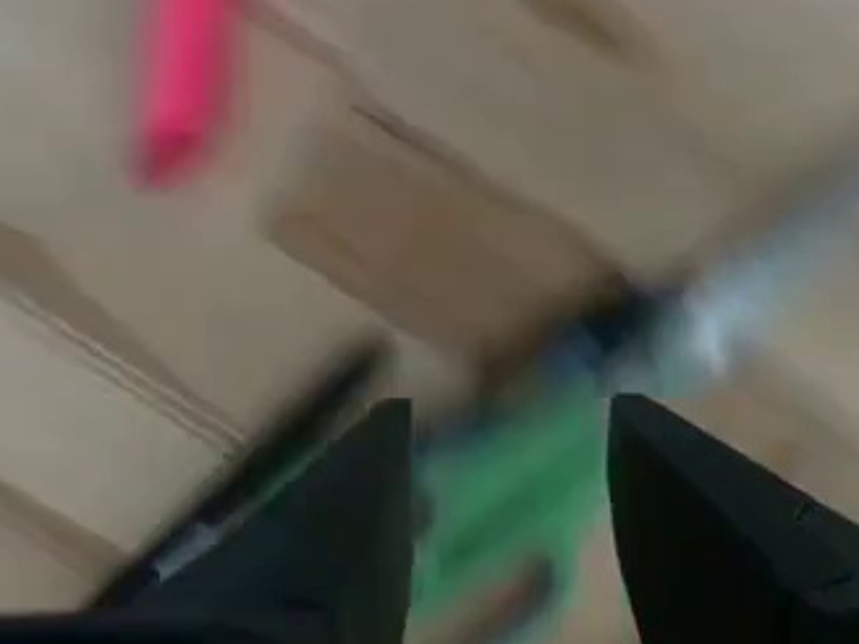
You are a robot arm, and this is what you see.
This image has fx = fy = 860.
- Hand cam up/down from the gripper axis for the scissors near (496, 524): down
